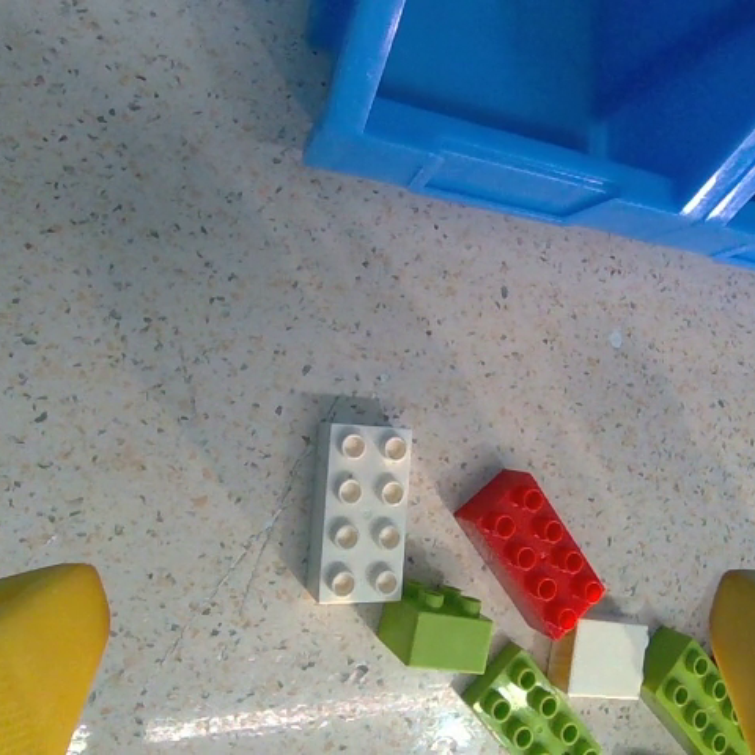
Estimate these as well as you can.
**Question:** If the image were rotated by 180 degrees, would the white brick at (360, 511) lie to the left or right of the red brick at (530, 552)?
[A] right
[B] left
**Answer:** [A] right

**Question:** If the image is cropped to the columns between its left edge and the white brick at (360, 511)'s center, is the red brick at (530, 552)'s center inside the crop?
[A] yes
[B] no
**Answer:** [B] no

